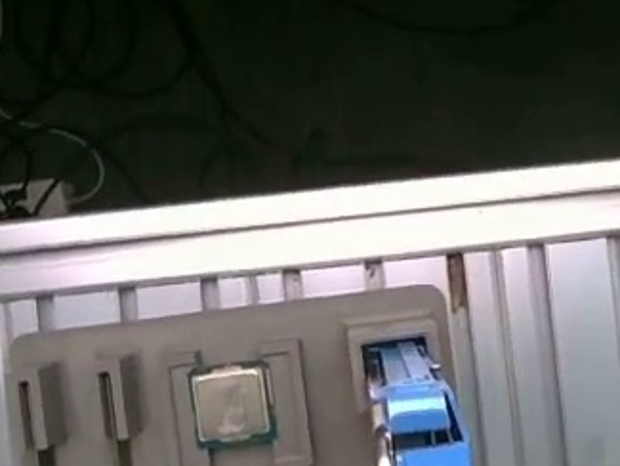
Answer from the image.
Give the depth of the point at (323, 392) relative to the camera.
~35.8 cm
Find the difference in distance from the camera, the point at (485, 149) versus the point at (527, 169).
~82.5 cm
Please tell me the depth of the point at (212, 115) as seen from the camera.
~121.6 cm
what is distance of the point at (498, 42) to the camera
~118.3 cm
